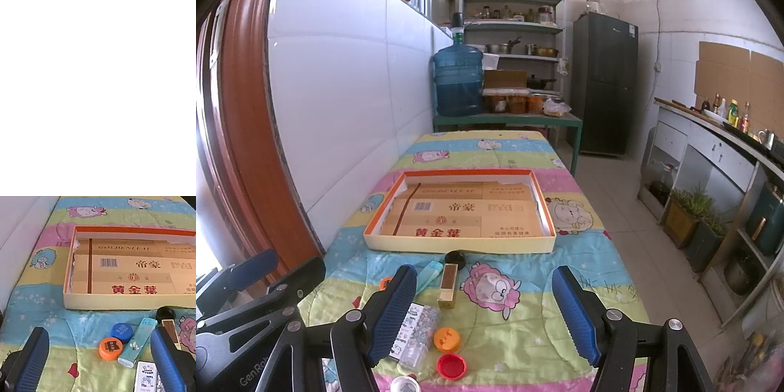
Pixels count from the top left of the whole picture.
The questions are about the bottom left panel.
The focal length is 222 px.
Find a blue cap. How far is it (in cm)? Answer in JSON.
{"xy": [121, 332], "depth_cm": 28.7}
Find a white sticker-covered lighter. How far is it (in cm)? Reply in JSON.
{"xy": [144, 391], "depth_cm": 22.0}
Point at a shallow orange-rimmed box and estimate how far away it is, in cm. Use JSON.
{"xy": [154, 301], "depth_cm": 32.2}
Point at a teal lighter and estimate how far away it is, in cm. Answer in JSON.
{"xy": [136, 342], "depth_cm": 27.7}
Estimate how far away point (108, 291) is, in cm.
36.6
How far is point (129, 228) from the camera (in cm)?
49.9
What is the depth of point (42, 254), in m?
0.452
